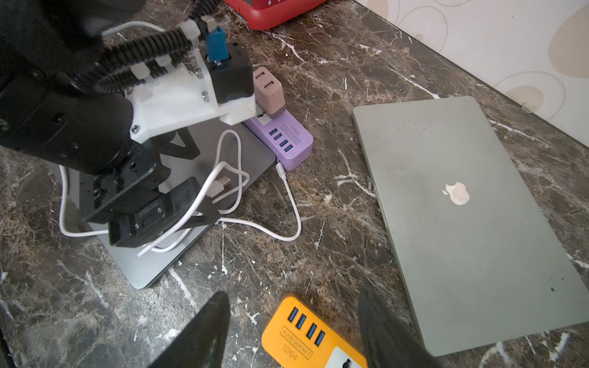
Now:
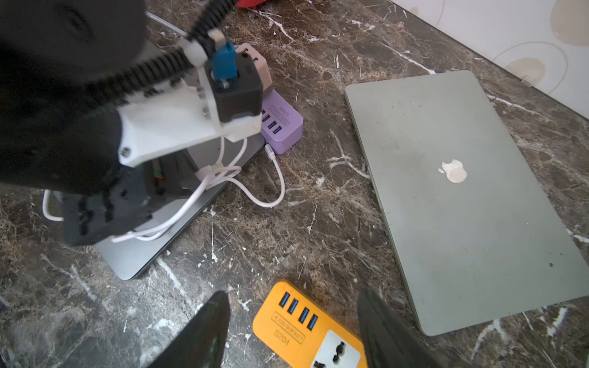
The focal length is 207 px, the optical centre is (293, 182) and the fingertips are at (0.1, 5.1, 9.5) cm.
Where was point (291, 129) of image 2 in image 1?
[302, 148]
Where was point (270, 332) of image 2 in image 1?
[278, 347]
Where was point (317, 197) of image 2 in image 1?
[325, 214]
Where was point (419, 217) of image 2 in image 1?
[424, 237]
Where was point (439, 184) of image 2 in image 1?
[442, 205]
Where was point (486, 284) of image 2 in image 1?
[489, 306]
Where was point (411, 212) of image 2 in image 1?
[416, 232]
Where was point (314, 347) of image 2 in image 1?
[321, 363]
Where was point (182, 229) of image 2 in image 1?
[194, 240]
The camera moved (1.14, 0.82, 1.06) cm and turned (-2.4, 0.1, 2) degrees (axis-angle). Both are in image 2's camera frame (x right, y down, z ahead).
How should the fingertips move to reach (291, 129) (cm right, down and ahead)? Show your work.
In image 1: (302, 148)
Lens distortion: small, but non-square pixels can throw off triangulation
Depth ≈ 25.8 cm
Right of the camera ≈ -0.2 cm
Down from the camera ≈ -6.1 cm
Offset = (right, down, depth) - fingertips = (-0.2, -6.1, 25.8) - (0.1, 5.1, 9.5) = (-0.3, -11.2, 16.3) cm
Would closing now pinch that exact spot? no
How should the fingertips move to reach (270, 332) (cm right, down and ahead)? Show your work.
In image 1: (278, 347)
Lens distortion: small
With the camera's turn undone = (278, 347) rotated by (2.4, -0.1, -2) degrees = (284, 334)
Parallax in x = 284 - 270 = 14 px
Pixels from centre = 284 - 293 = -9 px
Depth = (focal length * move right - pixels from centre * move ahead) / parallax = (207 * 1.14 - (-9) * 1.06) / 14 = (235.98 - (-9.54)) / 14 = 245.52 / 14 = 17.5 cm
Right of the camera ≈ -2.0 cm
Down from the camera ≈ 11.9 cm
Offset = (right, down, depth) - fingertips = (-2.0, 11.9, 17.5) - (0.1, 5.1, 9.5) = (-2.1, 6.8, 8.0) cm
Would closing now pinch that exact spot? no
